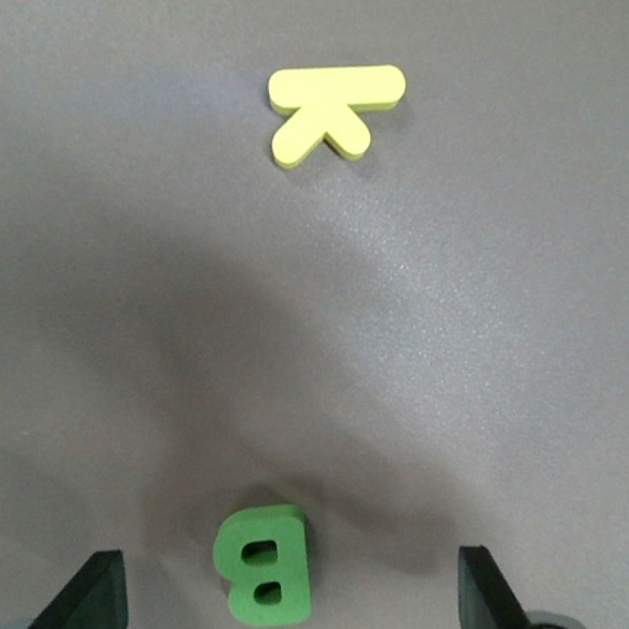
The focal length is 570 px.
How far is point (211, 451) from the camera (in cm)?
15.1
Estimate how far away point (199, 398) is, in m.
0.149
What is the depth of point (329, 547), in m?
0.157
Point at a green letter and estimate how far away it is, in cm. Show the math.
Position in the image: (261, 552)
Edge pixels: (256, 508), (266, 625)
Size in the image = √((266 - 256)² + (625 - 508)²) = 117 px
Physical size ≈ 3.1 cm
Distance = focal length · physical size / size in the image = 570 · 3.1 / 117 = 15.1 cm
